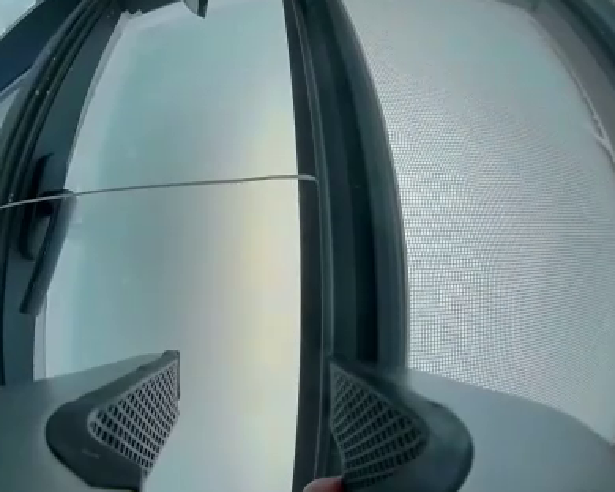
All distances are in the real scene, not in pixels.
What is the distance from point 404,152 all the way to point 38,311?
35.0cm

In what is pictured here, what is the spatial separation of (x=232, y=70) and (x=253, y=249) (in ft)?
0.66

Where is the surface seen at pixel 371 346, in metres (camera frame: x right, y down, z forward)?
(0.031, 0.047, 0.110)

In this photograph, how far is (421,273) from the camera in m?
0.18

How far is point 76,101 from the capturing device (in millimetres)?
185

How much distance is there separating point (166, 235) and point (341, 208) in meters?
0.15

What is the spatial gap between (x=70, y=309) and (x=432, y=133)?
392 mm

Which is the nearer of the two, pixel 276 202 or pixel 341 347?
pixel 341 347

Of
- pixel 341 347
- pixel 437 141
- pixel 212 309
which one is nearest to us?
pixel 341 347

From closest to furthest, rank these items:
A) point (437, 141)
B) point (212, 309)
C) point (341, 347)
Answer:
point (341, 347)
point (212, 309)
point (437, 141)

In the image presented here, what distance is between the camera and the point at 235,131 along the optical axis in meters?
0.20

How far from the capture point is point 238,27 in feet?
0.74

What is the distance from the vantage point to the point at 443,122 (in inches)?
8.07

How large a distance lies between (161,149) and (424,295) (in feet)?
0.87

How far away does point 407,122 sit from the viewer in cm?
20.4

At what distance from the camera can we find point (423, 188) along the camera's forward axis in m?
0.19

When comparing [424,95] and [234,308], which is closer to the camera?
[234,308]

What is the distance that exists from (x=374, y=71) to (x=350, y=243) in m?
0.21

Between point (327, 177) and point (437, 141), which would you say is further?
point (437, 141)

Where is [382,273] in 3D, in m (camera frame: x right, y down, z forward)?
(0.036, 0.013, 0.115)

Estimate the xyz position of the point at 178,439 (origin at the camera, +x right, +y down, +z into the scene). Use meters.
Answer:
(-0.098, 0.167, 0.149)

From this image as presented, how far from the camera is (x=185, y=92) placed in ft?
0.68

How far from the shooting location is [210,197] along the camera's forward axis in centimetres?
18.7
